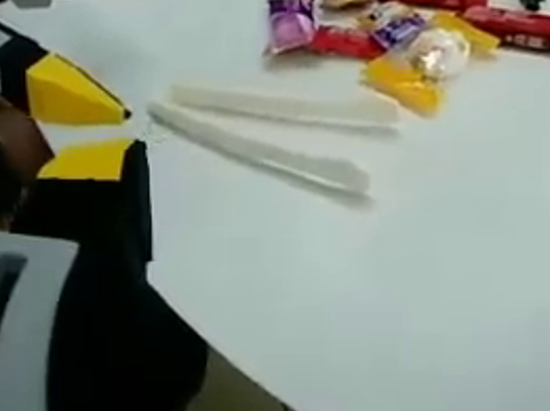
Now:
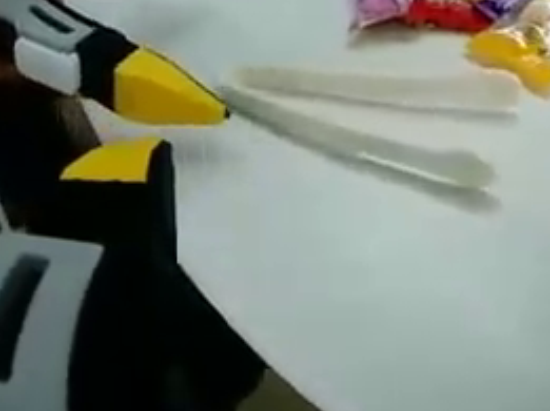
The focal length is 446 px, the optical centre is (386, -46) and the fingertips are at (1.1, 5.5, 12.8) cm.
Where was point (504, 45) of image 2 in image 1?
[393, 72]
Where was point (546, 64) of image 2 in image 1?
[428, 89]
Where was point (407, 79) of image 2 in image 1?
[310, 100]
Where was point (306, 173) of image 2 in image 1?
[218, 175]
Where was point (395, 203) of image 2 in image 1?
[289, 201]
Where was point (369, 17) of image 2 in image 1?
[280, 45]
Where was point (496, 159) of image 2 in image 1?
[374, 168]
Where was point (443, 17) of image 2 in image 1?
[343, 46]
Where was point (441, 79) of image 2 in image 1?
[338, 100]
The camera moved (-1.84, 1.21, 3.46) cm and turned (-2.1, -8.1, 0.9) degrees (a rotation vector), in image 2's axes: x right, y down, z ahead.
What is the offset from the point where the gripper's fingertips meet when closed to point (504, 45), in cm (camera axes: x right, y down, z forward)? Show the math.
Same point in image 1: (393, 72)
Lens distortion: too large to triangulate
Estimated depth ≈ 20.9 cm
Right of the camera ≈ 5.7 cm
Down from the camera ≈ 4.4 cm
Offset = (right, down, depth) - fingertips = (5.7, 4.4, 20.9) - (1.1, 5.5, 12.8) = (4.6, -1.1, 8.1) cm
Would closing now pinch that exact spot? no
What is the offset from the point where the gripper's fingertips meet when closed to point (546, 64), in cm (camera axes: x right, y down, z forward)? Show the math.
Same point in image 1: (428, 89)
Lens distortion: too large to triangulate
Estimated depth ≈ 19.1 cm
Right of the camera ≈ 7.3 cm
Down from the camera ≈ 5.0 cm
Offset = (right, down, depth) - fingertips = (7.3, 5.0, 19.1) - (1.1, 5.5, 12.8) = (6.2, -0.5, 6.3) cm
Would closing now pinch that exact spot? no
